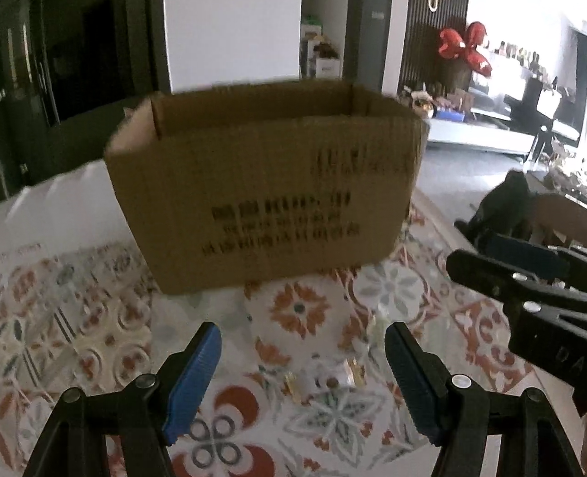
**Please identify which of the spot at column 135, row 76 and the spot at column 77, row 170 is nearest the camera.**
The spot at column 77, row 170

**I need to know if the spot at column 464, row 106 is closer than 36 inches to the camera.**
Nope

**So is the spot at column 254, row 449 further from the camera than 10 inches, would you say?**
Nope

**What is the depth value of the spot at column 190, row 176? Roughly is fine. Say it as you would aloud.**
Seven inches

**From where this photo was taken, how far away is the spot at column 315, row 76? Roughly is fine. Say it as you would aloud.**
One hundred nineteen inches

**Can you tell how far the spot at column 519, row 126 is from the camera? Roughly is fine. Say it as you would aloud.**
Eighty-nine inches

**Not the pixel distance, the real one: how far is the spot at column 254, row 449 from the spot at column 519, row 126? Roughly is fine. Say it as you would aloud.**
One hundred forty-six inches

